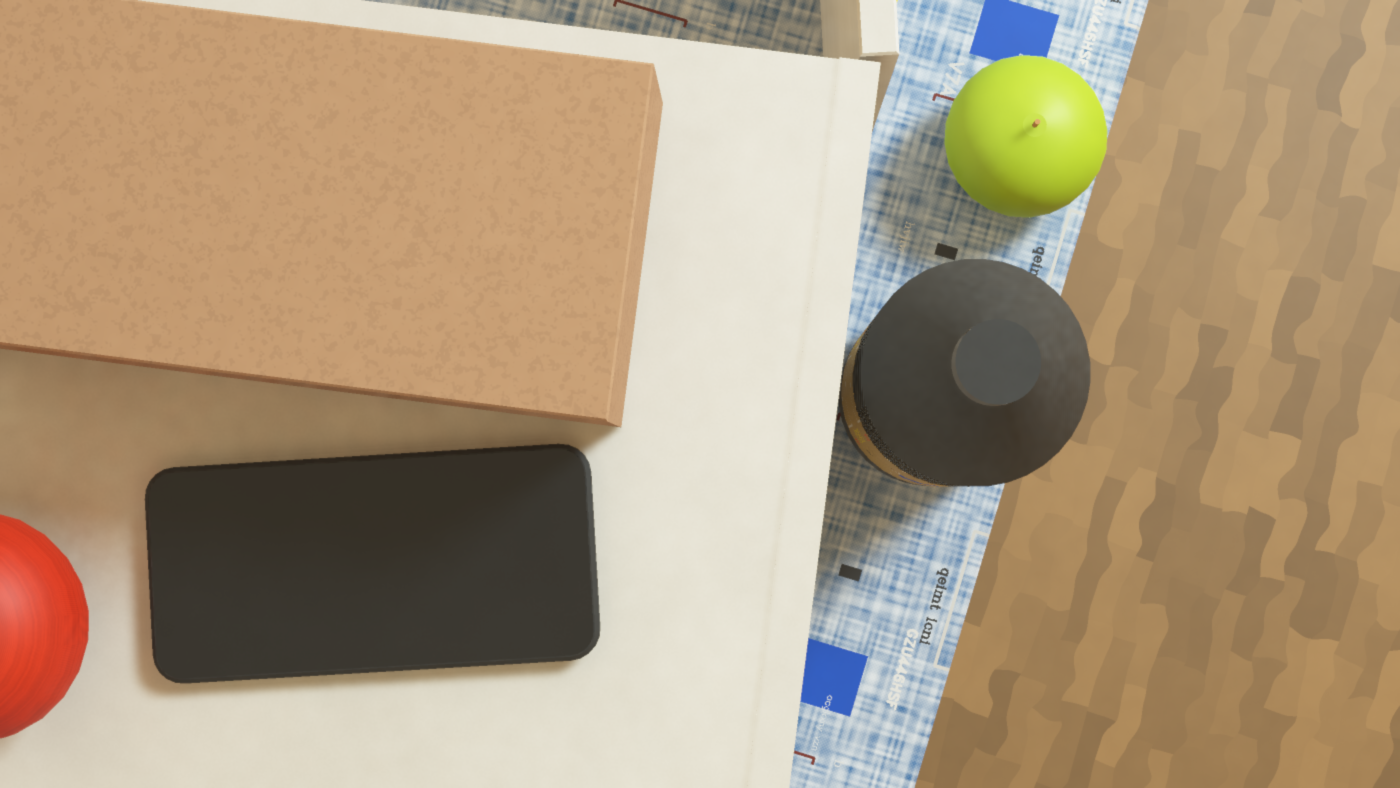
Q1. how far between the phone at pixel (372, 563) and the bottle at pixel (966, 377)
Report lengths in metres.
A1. 0.218 meters

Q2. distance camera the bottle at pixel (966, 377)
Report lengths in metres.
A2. 0.796 meters

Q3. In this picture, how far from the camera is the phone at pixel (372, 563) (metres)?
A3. 0.793 meters

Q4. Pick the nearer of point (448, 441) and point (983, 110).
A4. Point (448, 441)

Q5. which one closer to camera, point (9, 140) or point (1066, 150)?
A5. Point (9, 140)

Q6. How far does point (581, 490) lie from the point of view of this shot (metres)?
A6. 0.793 meters

